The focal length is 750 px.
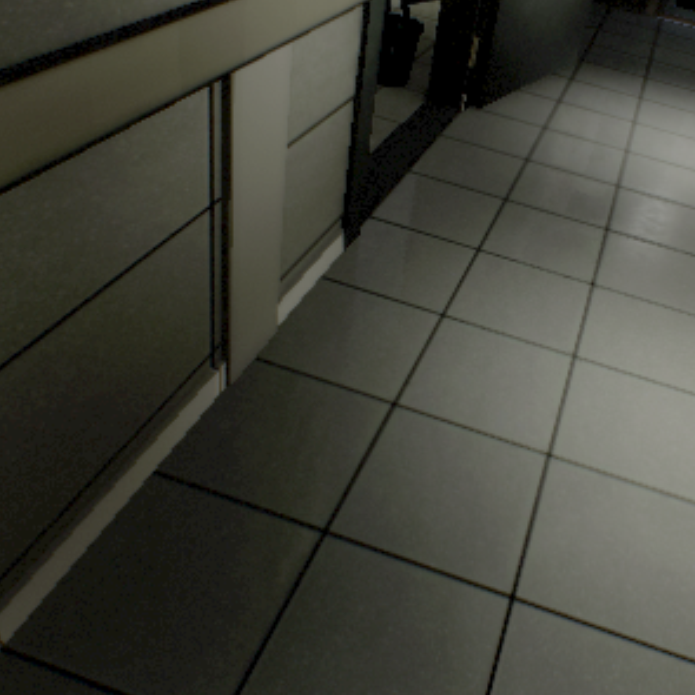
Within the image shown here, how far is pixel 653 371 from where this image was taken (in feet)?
8.53

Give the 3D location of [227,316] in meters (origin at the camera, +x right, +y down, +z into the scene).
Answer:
(-0.32, -0.10, 2.25)

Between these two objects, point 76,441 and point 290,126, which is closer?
point 76,441

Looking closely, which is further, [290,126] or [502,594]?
[290,126]

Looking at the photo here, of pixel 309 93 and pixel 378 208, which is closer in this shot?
pixel 309 93

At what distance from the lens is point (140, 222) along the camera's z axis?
67.7 inches

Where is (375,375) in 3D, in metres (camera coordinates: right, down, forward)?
(0.11, 0.08, 2.50)

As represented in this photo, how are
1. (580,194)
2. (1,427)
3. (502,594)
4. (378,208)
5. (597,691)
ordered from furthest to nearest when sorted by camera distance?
(580,194) → (378,208) → (502,594) → (597,691) → (1,427)

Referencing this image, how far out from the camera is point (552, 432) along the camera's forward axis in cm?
235

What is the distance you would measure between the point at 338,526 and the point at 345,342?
72 cm

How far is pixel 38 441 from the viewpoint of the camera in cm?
169

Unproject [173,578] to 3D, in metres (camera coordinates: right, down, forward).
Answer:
(-0.37, 0.52, 1.95)

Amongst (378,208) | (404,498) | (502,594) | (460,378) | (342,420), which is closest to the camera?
(502,594)

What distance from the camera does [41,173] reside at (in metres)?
1.31

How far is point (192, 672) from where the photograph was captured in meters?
1.78

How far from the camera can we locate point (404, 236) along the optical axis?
314cm

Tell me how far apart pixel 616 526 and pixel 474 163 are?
219 centimetres

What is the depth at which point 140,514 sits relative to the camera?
2.07 metres

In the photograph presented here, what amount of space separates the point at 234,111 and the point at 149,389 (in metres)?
0.72

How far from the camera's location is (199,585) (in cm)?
193

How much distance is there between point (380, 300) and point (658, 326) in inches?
43.0

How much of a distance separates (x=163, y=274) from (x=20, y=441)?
469mm

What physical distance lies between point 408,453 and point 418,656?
0.59 metres
